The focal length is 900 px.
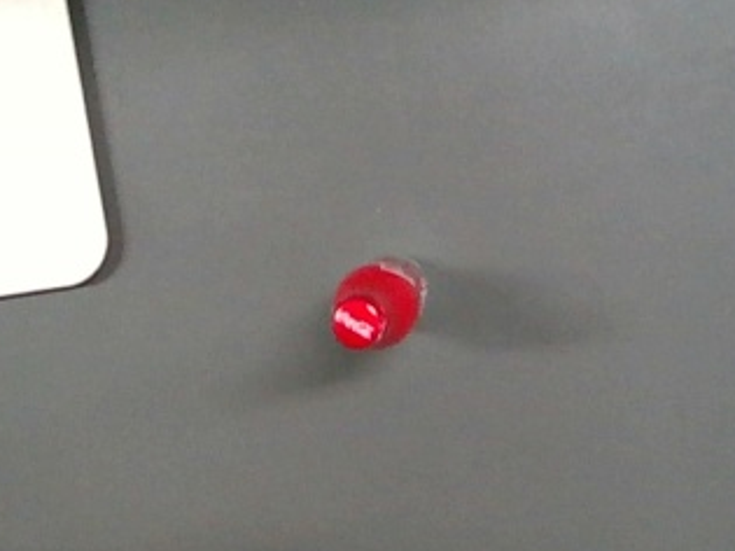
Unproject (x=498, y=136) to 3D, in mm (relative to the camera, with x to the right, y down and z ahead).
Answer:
(93, -98, 635)

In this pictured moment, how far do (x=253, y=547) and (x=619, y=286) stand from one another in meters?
0.332

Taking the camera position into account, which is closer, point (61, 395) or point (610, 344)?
point (610, 344)

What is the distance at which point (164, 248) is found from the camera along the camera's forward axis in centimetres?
66.4

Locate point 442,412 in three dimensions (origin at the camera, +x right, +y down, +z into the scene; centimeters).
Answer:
(5.5, 10.0, 65.3)

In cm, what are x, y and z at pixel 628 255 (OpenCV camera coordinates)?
(18.6, -1.4, 63.1)

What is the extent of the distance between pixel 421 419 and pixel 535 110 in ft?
0.773

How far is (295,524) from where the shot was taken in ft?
2.195

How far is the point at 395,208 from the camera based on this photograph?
0.645 metres

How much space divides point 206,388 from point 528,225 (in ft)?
0.864

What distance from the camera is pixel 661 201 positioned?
626mm

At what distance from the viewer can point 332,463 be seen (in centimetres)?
66.3

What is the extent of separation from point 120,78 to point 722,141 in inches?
16.92

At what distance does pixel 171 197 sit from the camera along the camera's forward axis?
660 millimetres

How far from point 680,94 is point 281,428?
37.3 centimetres

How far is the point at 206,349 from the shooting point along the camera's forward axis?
26.22 inches

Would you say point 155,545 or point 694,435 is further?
point 155,545

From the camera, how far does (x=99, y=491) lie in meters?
0.682

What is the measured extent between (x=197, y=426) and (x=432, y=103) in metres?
0.291

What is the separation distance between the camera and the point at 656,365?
0.635 meters
